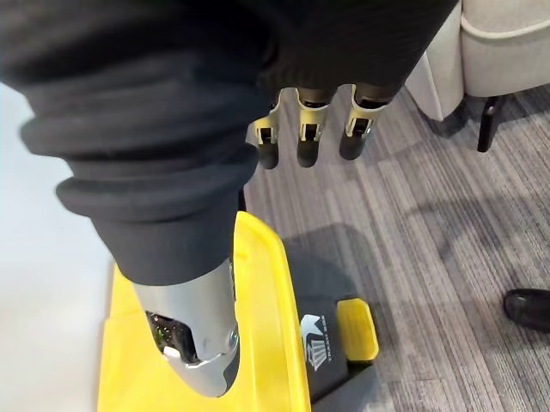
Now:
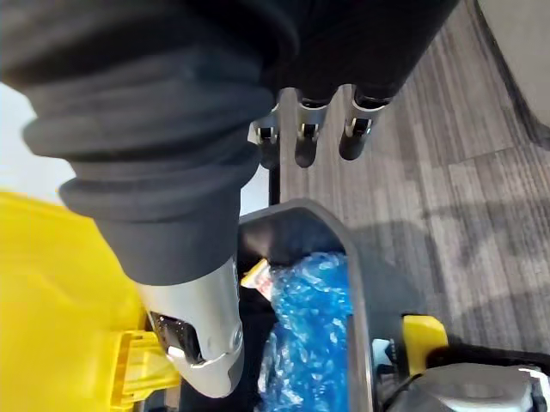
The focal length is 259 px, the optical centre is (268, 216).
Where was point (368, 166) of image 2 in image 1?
[317, 173]
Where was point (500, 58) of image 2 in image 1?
hidden
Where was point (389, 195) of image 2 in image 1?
[337, 194]
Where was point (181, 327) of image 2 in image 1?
on the gripper
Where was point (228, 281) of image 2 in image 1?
on the gripper
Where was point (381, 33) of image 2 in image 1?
on the gripper
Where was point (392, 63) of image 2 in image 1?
on the gripper
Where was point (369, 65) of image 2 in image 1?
on the gripper
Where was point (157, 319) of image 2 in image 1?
on the gripper
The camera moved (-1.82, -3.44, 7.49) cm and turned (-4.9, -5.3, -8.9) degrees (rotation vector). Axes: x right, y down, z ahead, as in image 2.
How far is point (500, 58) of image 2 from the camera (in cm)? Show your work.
In image 1: hidden, so can't triangulate
Estimated depth: about 52.9 cm
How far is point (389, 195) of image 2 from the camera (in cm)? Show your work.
In image 1: (337, 194)
Lens distortion: small
With the camera's turn undone = (337, 194) rotated by (4.9, 5.3, 8.9) degrees = (369, 184)
Shift in x = 369 - 389 = -20 px
Pixels from centre = 369 - 268 = 101 px
Depth = (focal length * move right - pixels from centre * move ahead) / shift = (259 * (-1.82) - 101 * 7.49) / (-20) = (-471.38 - 756.49) / (-20) = -1227.87 / (-20) = 61.4 cm
